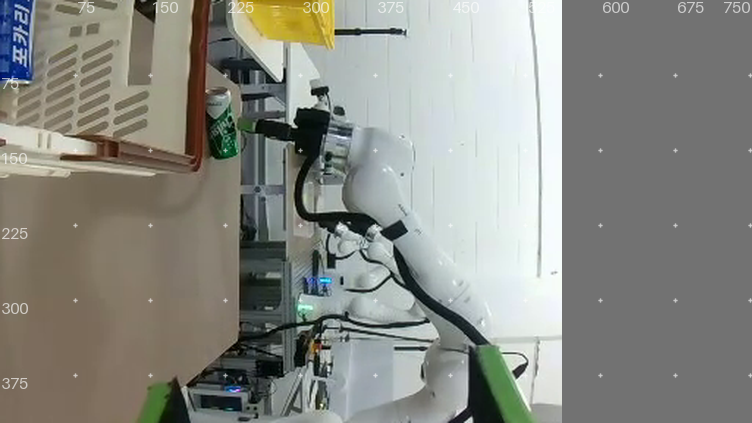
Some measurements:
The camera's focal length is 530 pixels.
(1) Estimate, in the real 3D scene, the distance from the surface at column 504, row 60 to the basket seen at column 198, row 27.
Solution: 445.9 cm
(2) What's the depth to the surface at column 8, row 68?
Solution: 38.5 cm
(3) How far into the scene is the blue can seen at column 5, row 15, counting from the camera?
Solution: 37.4 cm
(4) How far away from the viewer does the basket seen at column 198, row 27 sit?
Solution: 40.3 cm
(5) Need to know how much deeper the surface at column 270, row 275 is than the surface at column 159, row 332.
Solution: 246.8 cm
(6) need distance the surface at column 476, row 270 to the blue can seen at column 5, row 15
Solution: 442.2 cm
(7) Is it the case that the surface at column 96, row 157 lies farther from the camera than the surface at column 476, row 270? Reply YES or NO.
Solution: NO
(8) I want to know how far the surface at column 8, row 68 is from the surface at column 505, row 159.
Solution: 441.5 cm
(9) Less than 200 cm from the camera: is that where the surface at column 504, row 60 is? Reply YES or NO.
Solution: NO
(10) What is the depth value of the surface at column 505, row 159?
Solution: 424.0 cm
